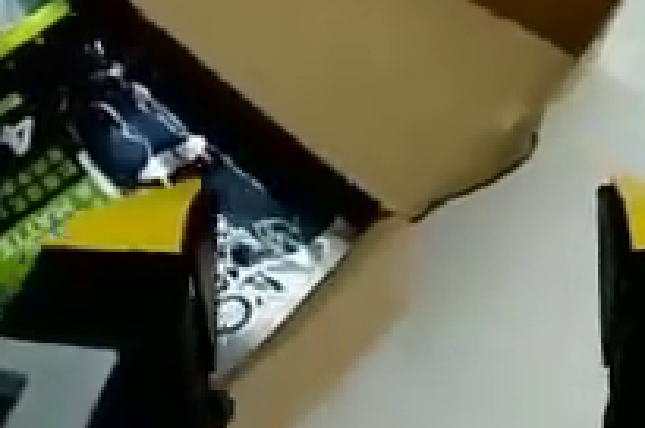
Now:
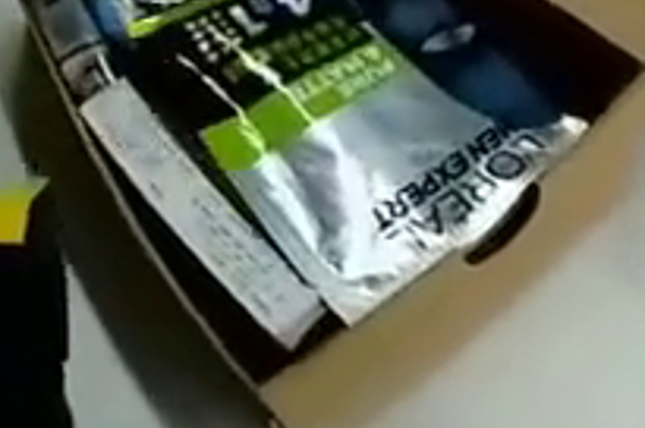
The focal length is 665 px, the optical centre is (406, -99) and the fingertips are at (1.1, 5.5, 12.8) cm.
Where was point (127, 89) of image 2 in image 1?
out of view
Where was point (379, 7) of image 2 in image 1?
[95, 135]
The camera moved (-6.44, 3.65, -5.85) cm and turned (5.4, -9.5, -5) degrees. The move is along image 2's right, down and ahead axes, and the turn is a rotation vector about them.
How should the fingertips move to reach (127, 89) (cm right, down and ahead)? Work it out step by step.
Match in image 1: out of view, so can't triangulate
Depth by eye ≈ 22.5 cm
Right of the camera ≈ -10.4 cm
Down from the camera ≈ 7.0 cm
Offset = (right, down, depth) - fingertips = (-10.4, 7.0, 22.5) - (1.1, 5.5, 12.8) = (-11.5, 1.5, 9.7) cm
Between the fingers? no
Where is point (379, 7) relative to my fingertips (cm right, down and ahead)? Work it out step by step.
Match in image 1: (95, 135)
Lens distortion: too large to triangulate
Depth by eye ≈ 25.2 cm
Right of the camera = (x - centre x) × depth / focal length = (379 - 406) × 25.2 / 665 = -1.0 cm
Down from the camera = (y - centre y) × depth / focal length = (7 - (-99)) × 25.2 / 665 = 4.0 cm
Offset = (right, down, depth) - fingertips = (-1.0, 4.0, 25.2) - (1.1, 5.5, 12.8) = (-2.1, -1.5, 12.4) cm
Between the fingers? no
